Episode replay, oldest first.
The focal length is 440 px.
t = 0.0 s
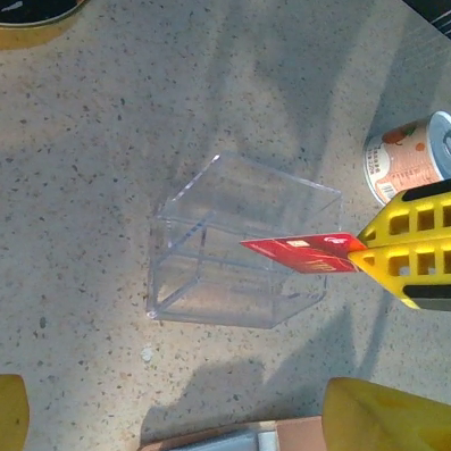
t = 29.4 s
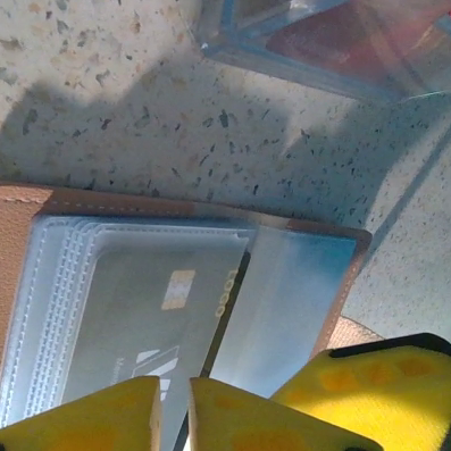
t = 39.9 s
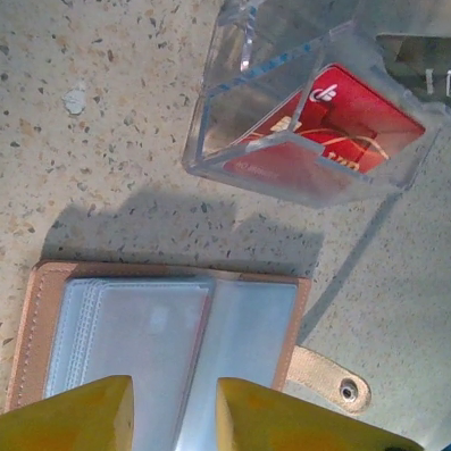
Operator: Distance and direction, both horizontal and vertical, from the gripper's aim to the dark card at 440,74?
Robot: right by 3.5 in; up by 2.2 in
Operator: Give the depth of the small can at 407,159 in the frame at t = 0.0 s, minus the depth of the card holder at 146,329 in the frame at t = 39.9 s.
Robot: 8.5 in
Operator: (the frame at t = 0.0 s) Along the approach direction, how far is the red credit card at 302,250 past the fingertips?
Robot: 4.8 in
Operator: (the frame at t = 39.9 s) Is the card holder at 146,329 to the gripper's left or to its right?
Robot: left
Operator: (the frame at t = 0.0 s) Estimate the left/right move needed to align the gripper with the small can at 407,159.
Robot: right by 8.0 in
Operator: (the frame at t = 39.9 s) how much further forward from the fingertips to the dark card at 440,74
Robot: 3.5 in
